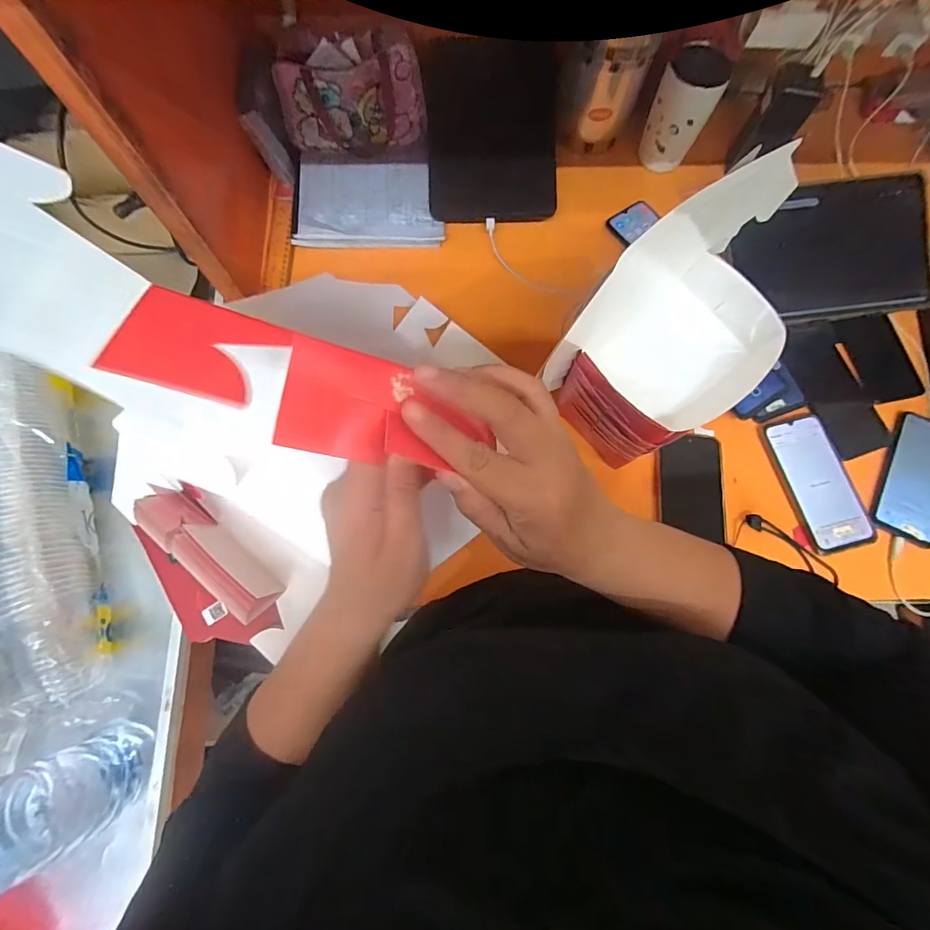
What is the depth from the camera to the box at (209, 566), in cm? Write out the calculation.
Edge pixels: (168, 490), (244, 643)
True size across the line of sight: about 18.4 cm
Apparent size = sqrt((244 - 168)^2 + (643 - 490)^2) = 171 px
Focal length: about 440 px
Depth = focal length * true size / apparent size = 440 * 18.4 / 171 = 47.3 cm
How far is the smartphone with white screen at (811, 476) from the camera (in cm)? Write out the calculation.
Edge pixels: (785, 421), (850, 549)
True size across the line of sight: about 18.0 cm
Apparent size = sqrt((850 - 785)^2 + (549 - 421)^2) = 144 px
Depth = focal length * true size / apparent size = 440 * 18.0 / 144 = 55.0 cm
